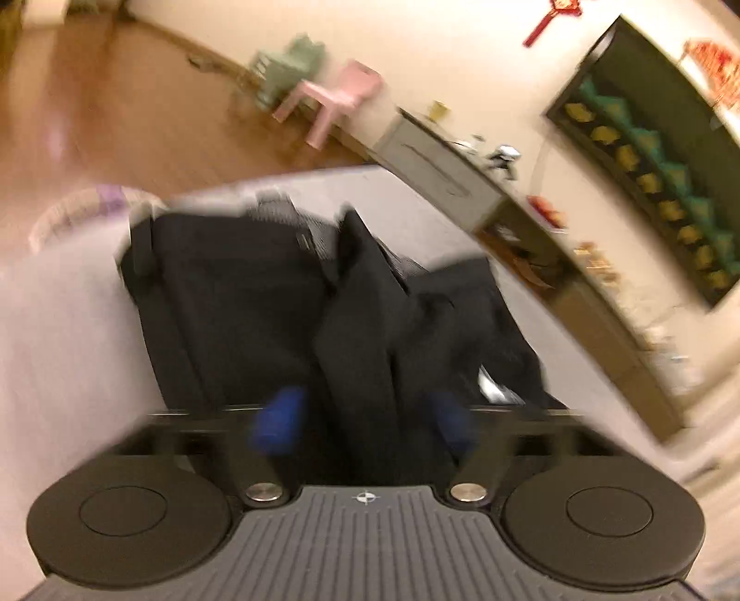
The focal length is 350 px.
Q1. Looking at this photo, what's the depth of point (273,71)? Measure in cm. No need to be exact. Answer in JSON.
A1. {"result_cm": 151}

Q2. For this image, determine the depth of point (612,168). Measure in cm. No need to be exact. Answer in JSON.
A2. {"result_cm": 120}

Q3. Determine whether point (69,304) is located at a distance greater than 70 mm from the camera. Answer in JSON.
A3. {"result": true}

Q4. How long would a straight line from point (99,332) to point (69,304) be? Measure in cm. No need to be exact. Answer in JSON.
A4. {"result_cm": 3}

